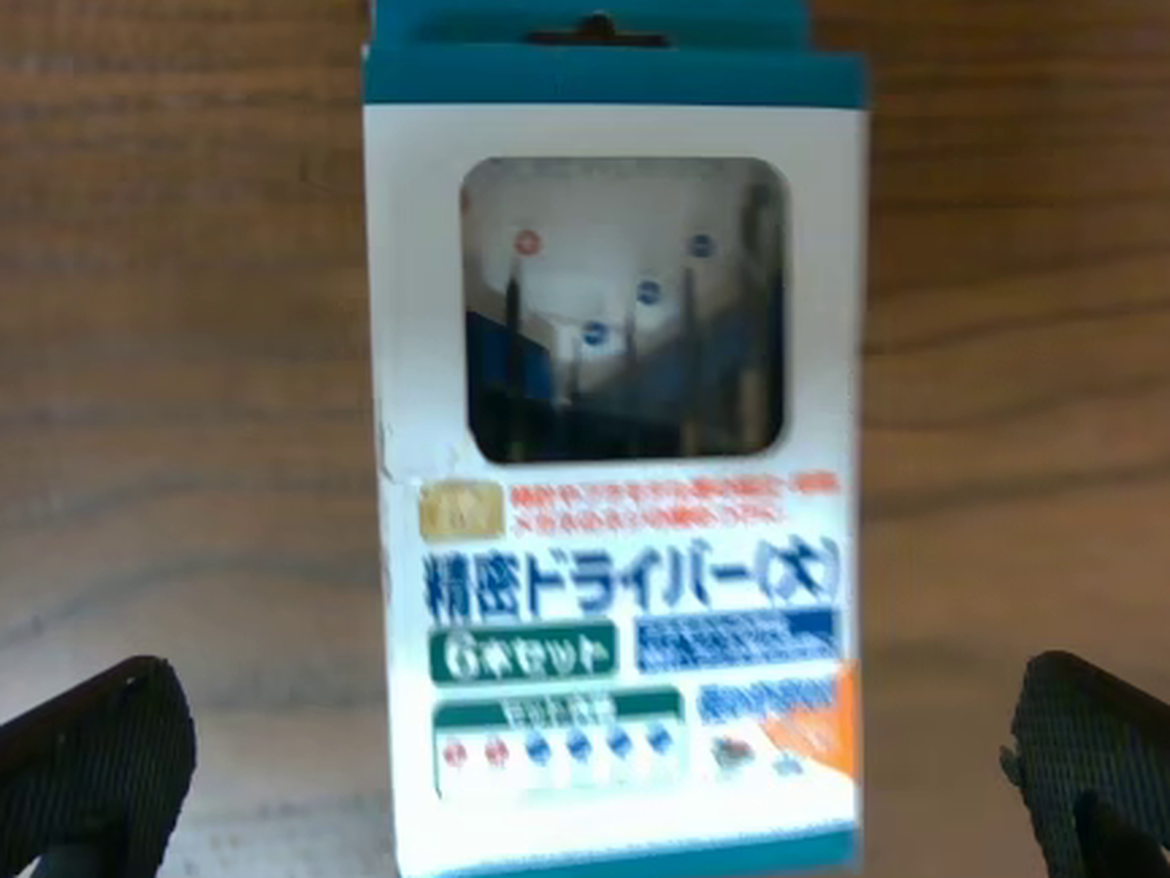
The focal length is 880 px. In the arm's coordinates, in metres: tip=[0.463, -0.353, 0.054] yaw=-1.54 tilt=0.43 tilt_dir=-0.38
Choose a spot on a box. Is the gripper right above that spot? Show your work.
Box: pixel (613, 123)
Spot straight below the gripper: (541, 630)
Gap right in the image ≈ 0.009 m
Gap up in the image ≈ 0.075 m
Image right, in the arm's axes = (cos(yaw), sin(yaw)) = (cos(-1.54), sin(-1.54)) = (0.031, -1.000)
Image up, in the arm's axes = (-sin(yaw), cos(yaw)) = (1.000, 0.031)
Move = gap right × image right + gap up × image up = 0.009 × (0.031, -1.000) + 0.075 × (1.000, 0.031) = (0.075, -0.007) m
New position = tip + move = (0.463, -0.353) + (0.075, -0.007) = (0.538, -0.360) m
Distance to move = √(0.075² + (-0.007)²) = 0.075 m
Lined up (within 0.02 m)? 0.075 ≥ 0.02, so no
